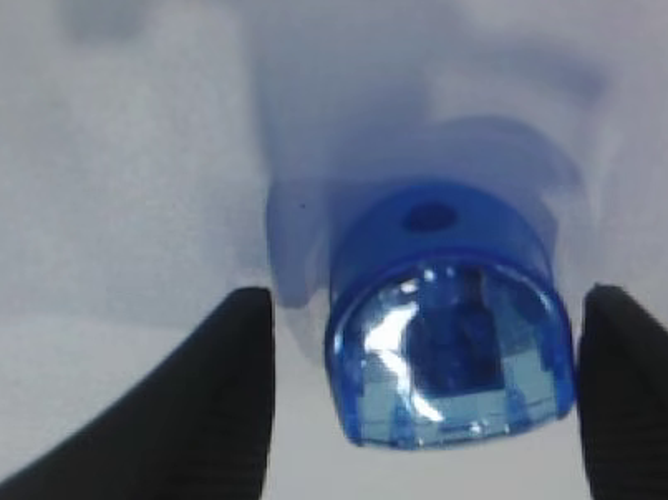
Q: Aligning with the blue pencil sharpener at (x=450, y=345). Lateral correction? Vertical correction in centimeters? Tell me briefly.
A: Jog 0.3 cm right and 0.4 cm up.
